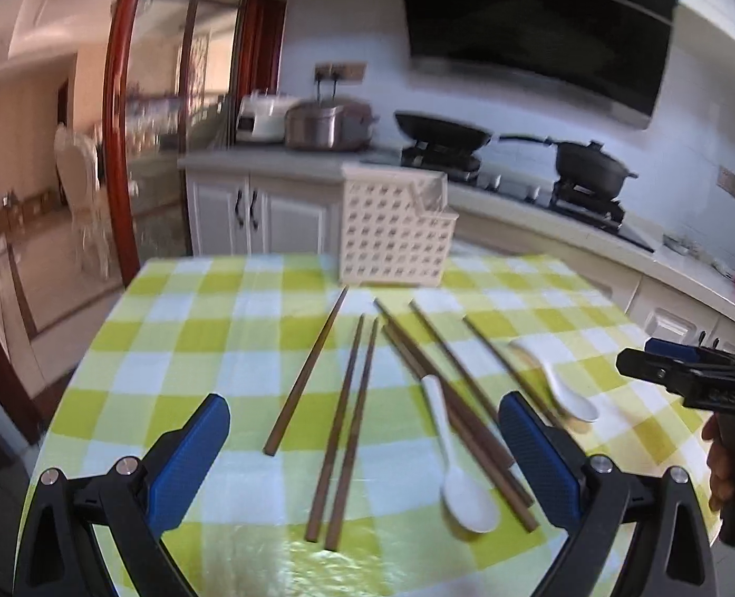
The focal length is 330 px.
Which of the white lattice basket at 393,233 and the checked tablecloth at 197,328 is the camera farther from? The white lattice basket is further.
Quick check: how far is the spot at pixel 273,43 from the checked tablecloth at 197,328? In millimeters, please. approx 1581 mm
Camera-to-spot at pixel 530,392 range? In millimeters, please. I'd estimate 284 mm.
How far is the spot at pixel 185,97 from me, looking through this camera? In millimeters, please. It's about 1059 mm away.
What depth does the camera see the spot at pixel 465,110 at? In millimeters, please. Maybe 1059 mm.
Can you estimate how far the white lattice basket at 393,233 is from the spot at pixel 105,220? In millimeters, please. Around 2154 mm.
